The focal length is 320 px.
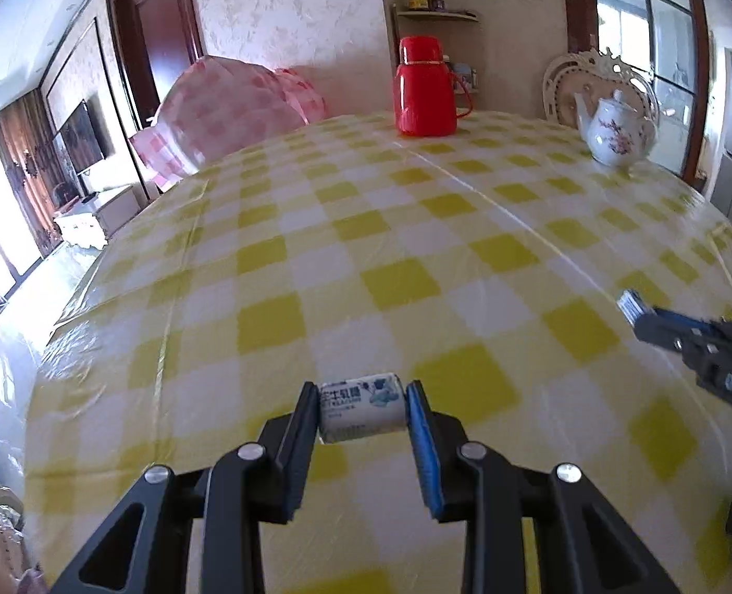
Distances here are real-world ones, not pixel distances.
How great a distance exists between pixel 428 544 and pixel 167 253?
44.7cm

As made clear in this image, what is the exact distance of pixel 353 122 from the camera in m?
0.82

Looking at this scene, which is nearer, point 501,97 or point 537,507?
point 537,507

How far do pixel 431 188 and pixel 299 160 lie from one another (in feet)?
1.00

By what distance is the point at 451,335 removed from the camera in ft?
0.75

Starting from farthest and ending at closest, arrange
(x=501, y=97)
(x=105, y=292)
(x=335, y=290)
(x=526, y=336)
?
1. (x=501, y=97)
2. (x=105, y=292)
3. (x=335, y=290)
4. (x=526, y=336)

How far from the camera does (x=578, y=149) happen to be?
0.56m

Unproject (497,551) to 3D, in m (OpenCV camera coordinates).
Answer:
(0.026, 0.048, 0.043)

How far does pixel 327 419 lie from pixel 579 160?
678 mm

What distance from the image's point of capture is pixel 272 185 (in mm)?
504

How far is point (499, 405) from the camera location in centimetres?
18.0

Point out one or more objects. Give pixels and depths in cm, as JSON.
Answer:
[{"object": "white snack packet", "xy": [360, 406], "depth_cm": 11.6}, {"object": "desk", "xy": [396, 281], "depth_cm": 27.8}]

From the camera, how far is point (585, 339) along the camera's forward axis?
8.12 inches

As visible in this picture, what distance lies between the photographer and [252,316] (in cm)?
26.6

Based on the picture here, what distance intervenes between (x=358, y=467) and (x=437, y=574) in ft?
0.25

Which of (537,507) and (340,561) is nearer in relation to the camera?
(537,507)

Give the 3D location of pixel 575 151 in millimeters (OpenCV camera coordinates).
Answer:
(463, -331, 548)

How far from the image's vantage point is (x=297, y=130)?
0.84 metres
